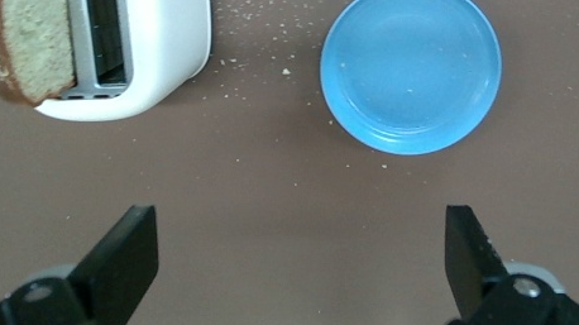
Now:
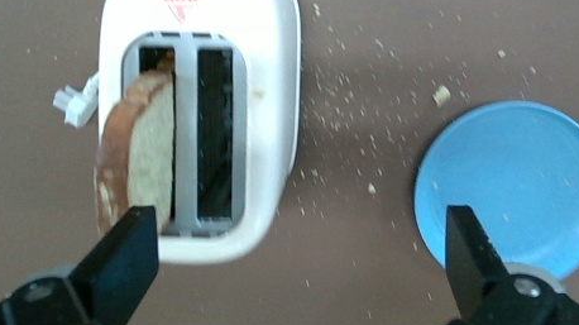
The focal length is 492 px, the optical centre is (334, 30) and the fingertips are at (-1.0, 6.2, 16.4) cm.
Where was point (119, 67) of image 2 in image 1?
out of view
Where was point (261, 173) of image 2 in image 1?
[145, 38]
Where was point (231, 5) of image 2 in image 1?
out of view
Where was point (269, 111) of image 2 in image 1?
out of view
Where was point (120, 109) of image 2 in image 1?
out of view
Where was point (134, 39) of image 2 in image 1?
out of view
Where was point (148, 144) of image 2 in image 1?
[30, 9]
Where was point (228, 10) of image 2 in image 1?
out of view
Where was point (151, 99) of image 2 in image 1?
out of view
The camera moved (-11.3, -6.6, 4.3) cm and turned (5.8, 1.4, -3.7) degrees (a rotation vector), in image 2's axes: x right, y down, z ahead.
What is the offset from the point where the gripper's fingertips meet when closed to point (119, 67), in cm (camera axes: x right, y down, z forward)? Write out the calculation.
In image 1: out of view, so can't triangulate
Estimated depth ≈ 34.0 cm
Right of the camera = (x - centre x) * depth / focal length = (119 - 334) * 34.0 / 492 = -14.9 cm
Down from the camera = (y - centre y) * depth / focal length = (67 - 30) * 34.0 / 492 = 2.6 cm
From the fingertips = (right, down, depth) - fingertips = (-14.9, 2.6, 34.0) - (-1.0, 6.2, 16.4) = (-13.9, -3.6, 17.6) cm
Between the fingers? no
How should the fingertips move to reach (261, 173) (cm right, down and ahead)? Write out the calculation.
In image 1: (145, 38)
Lens distortion: small
Corrected for the turn = (145, 38) rotated by (-5.8, -1.4, 3.7) degrees = (128, 76)
Disparity in x = 128 - 261 = -133 px
Pixels from centre = 128 - 334 = -206 px
Depth = (focal length * move right - pixels from centre * move ahead) / disparity = (492 * (-11.3) - (-206) * 4.3) / (-133) = (-5559.6 - (-885.8)) / (-133) = -4673.8 / (-133) = 35.1 cm
Right of the camera = (x - centre x) * depth / focal length = (261 - 334) * 35.1 / 492 = -5.2 cm
Down from the camera = (y - centre y) * depth / focal length = (173 - 30) * 35.1 / 492 = 10.2 cm
From the fingertips = (right, down, depth) - fingertips = (-5.2, 10.2, 35.1) - (-1.0, 6.2, 16.4) = (-4.2, 4.0, 18.7) cm
Between the fingers? no
